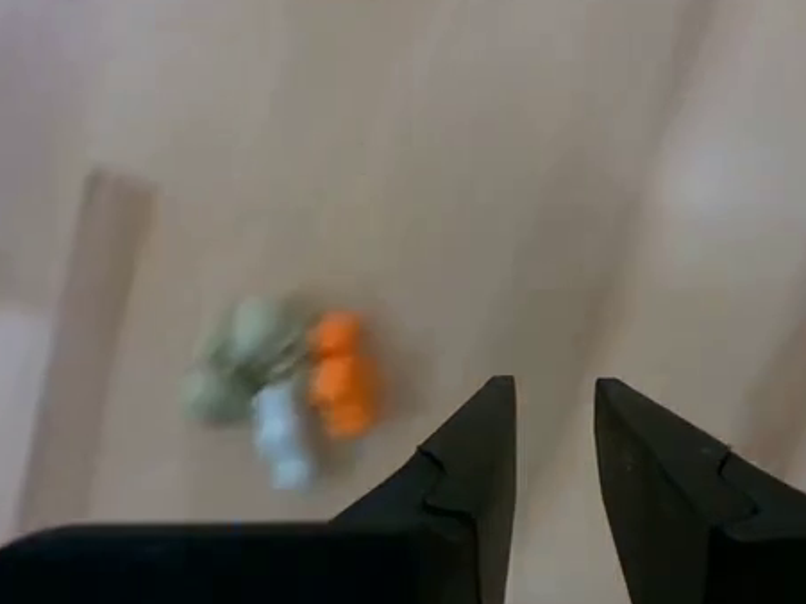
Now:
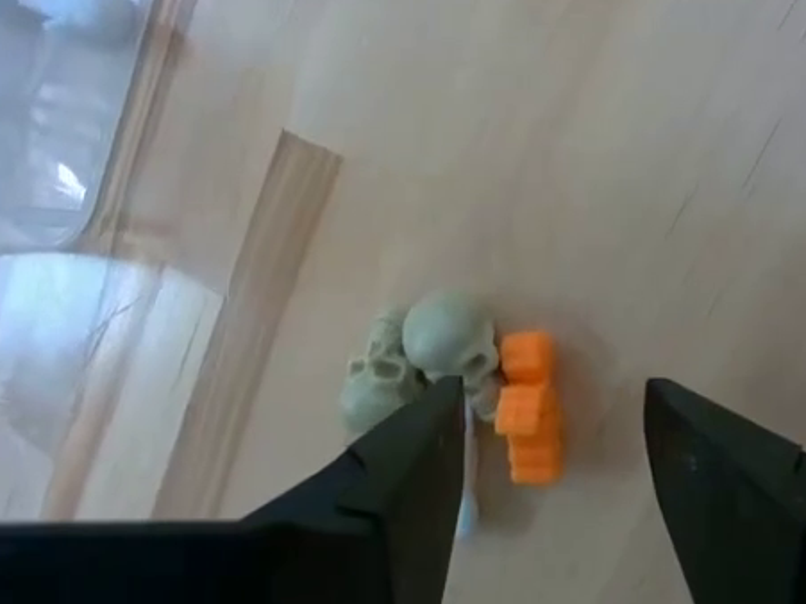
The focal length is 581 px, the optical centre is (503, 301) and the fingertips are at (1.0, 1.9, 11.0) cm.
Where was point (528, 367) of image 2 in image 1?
[334, 347]
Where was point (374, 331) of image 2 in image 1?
[206, 334]
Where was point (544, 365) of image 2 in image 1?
[348, 343]
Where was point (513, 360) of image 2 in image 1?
[323, 343]
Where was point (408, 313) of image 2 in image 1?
[234, 318]
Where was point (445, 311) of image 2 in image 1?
[263, 314]
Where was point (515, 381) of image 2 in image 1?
[323, 359]
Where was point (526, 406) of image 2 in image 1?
[333, 376]
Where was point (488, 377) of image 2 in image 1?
[301, 360]
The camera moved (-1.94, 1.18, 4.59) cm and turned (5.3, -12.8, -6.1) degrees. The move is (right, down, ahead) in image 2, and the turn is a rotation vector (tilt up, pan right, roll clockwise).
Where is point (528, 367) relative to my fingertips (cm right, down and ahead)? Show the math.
In image 1: (334, 347)
Lens distortion: small
Without the rotation = (334, 347) rotated by (-5.3, 12.8, 6.1) degrees = (461, 388)
Parallax in x = 461 − 528 = -67 px
Pixels from centre = 461 − 503 = -42 px
Depth = (focal length × move right − pixels from centre × move ahead) ÷ parallax = (581 × (-1.94) − (-42) × 4.59) ÷ (-67) = (-1127.14 − (-192.78)) ÷ (-67) = -934.36 ÷ (-67) = 13.9 cm
Right of the camera = (x − centre x) × depth ÷ focal length = (528 − 503) × 13.9 ÷ 581 = 0.6 cm
Down from the camera = (y − centre y) × depth ÷ focal length = (367 − 301) × 13.9 ÷ 581 = 1.6 cm
From the fingertips = (right, down, depth) − fingertips = (0.6, 1.6, 13.9) − (1.0, 1.9, 11.0) = (-0.4, -0.3, 2.9) cm
Between the fingers? no
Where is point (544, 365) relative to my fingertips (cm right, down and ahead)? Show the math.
In image 1: (348, 343)
Lens distortion: small
Without the rotation = (348, 343) rotated by (-5.3, 12.8, 6.1) degrees = (474, 386)
Parallax in x = 474 − 544 = -70 px
Pixels from centre = 474 − 503 = -29 px
Depth = (focal length × move right − pixels from centre × move ahead) ÷ parallax = (581 × (-1.94) − (-29) × 4.59) ÷ (-70) = (-1127.14 − (-133.11)) ÷ (-70) = -994.03 ÷ (-70) = 14.2 cm
Right of the camera = (x − centre x) × depth ÷ focal length = (544 − 503) × 14.2 ÷ 581 = 1.0 cm
Down from the camera = (y − centre y) × depth ÷ focal length = (365 − 301) × 14.2 ÷ 581 = 1.6 cm
From the fingertips = (right, down, depth) − fingertips = (1.0, 1.6, 14.2) − (1.0, 1.9, 11.0) = (0.0, -0.3, 3.2) cm
Between the fingers? no
